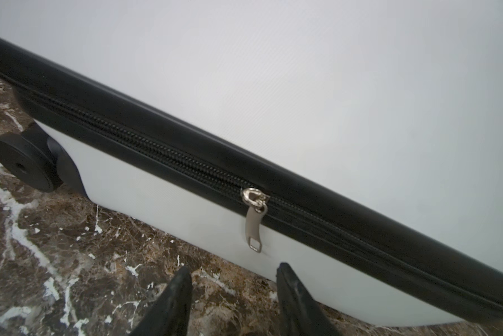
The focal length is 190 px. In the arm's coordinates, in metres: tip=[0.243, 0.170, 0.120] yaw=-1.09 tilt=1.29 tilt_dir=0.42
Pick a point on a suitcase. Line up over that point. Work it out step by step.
Suitcase: at (293, 132)
Where the gripper would land: (208, 321)
Gap right in the picture ≈ 0.013 m
Gap up in the picture ≈ 0.035 m
Picture right, in the arm's axes = (cos(yaw), sin(yaw)) = (cos(-1.09), sin(-1.09)) = (0.462, -0.887)
Picture up, in the arm's axes = (-sin(yaw), cos(yaw)) = (0.887, 0.462)
Move = gap right × picture right + gap up × picture up = 0.013 × (0.462, -0.887) + 0.035 × (0.887, 0.462) = (0.037, 0.005) m
New position = tip + move = (0.243, 0.170) + (0.037, 0.005) = (0.280, 0.175) m
Distance to move = √(0.037² + 0.005²) = 0.037 m
Lined up before moving (within 0.02 m)? 0.037 ≥ 0.02, so no
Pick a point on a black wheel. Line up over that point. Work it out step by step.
Black wheel: at (21, 151)
Where the gripper would land: (208, 321)
Gap right in the picture ≈ -0.166 m
Gap up in the picture ≈ 0.078 m
Picture right, in the arm's axes = (cos(yaw), sin(yaw)) = (cos(-1.09), sin(-1.09)) = (0.462, -0.887)
Picture up, in the arm's axes = (-sin(yaw), cos(yaw)) = (0.887, 0.462)
Move = gap right × picture right + gap up × picture up = -0.166 × (0.462, -0.887) + 0.078 × (0.887, 0.462) = (-0.008, 0.183) m
New position = tip + move = (0.243, 0.170) + (-0.008, 0.183) = (0.235, 0.353) m
Distance to move = √((-0.008)² + 0.183²) = 0.183 m
Lined up before moving (within 0.02 m)? 0.183 ≥ 0.02, so no
